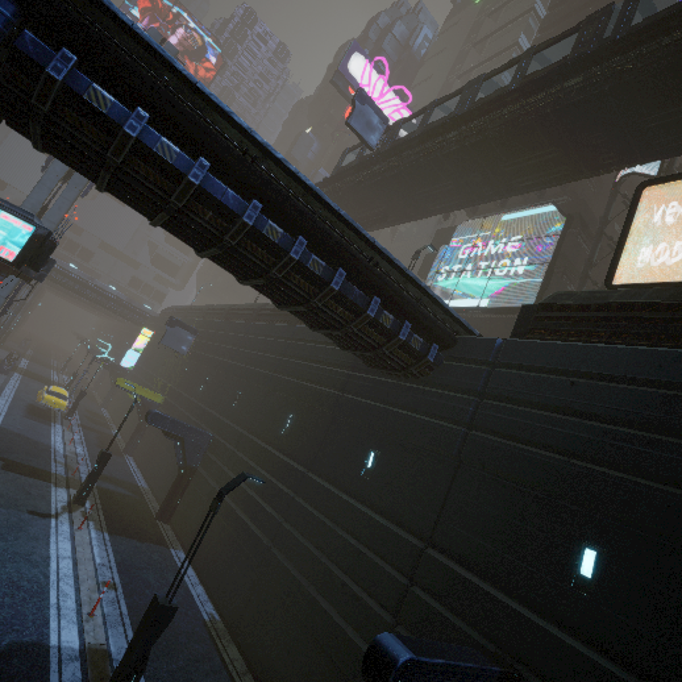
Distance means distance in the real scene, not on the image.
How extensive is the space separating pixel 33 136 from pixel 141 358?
4205cm

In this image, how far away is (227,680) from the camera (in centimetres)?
1197

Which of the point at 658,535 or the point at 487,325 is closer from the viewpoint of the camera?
the point at 658,535

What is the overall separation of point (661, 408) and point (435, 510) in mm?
5658

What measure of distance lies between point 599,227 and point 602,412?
20.4 meters

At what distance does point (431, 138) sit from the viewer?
22.8m

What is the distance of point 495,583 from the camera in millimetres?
9411

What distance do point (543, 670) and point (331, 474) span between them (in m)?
8.21

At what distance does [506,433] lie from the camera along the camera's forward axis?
34.6ft

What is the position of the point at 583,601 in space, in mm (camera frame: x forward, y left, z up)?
(7973, -4555, -4878)

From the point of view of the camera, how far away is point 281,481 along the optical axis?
16.5 meters

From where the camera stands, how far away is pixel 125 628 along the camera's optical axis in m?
12.0

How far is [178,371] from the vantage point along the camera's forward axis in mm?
34001

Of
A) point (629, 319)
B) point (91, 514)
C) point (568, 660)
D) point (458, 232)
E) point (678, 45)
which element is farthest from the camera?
point (458, 232)

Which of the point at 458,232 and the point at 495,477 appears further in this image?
the point at 458,232

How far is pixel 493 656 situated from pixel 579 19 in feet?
153

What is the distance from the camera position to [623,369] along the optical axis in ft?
30.4

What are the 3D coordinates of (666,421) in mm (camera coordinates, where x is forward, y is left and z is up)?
(8233, -6284, -1559)

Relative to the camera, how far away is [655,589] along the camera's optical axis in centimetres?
736

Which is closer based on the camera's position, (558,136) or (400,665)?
(400,665)

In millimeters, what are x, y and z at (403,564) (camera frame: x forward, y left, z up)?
(10794, -1593, -5705)

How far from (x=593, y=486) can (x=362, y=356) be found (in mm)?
7248

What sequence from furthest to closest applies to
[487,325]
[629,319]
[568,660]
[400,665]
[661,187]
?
[487,325] → [661,187] → [629,319] → [568,660] → [400,665]
